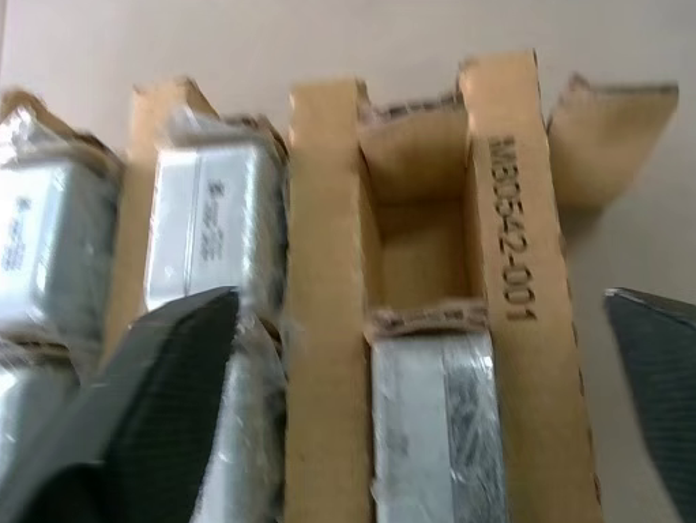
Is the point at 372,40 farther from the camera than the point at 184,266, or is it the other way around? point at 372,40
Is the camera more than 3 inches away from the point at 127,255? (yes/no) yes
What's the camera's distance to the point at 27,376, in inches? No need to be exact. 4
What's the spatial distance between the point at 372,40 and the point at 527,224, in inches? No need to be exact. 4
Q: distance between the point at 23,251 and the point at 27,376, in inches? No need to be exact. 1
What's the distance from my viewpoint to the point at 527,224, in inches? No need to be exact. 5
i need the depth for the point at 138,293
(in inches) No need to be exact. 5
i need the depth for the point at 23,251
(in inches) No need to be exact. 5
